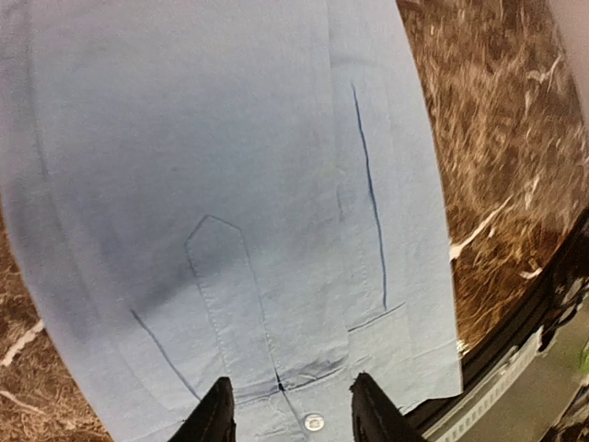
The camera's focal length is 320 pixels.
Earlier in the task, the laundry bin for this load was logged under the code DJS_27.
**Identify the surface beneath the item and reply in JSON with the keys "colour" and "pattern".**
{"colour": "brown", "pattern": "marbled with pale veins"}

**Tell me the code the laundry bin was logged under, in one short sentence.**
The laundry bin was logged under the code DJS_27.

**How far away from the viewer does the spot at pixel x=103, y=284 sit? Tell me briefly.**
Somewhere near 5.3 inches.

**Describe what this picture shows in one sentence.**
A light blue garment with seams and a small pale button lies on a brown marbled surface, with two dark gripper fingers at the bottom edge.

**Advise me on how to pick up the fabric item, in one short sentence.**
Pinch a fold of the cloth gently and lift slowly so it doesn't snag or crease.

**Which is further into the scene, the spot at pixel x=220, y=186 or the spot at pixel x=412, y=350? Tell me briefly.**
I'd go with the spot at pixel x=412, y=350.

